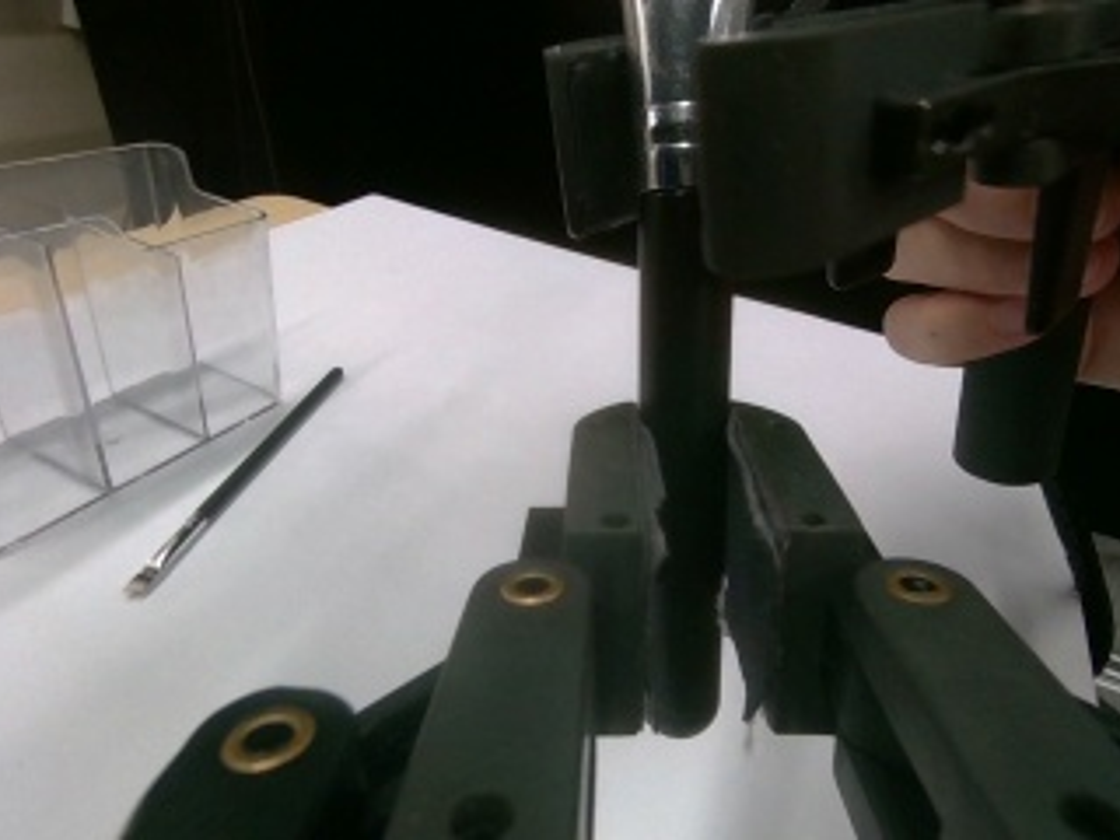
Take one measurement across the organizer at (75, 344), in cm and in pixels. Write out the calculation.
True span ≈ 12.0 cm
Opposite edges: (39, 163), (89, 502)
Apparent span = √((89 − 39)² + (502 − 163)²) = 343 px
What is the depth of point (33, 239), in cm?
21.7
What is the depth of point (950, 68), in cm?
8.4
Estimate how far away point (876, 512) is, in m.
0.332
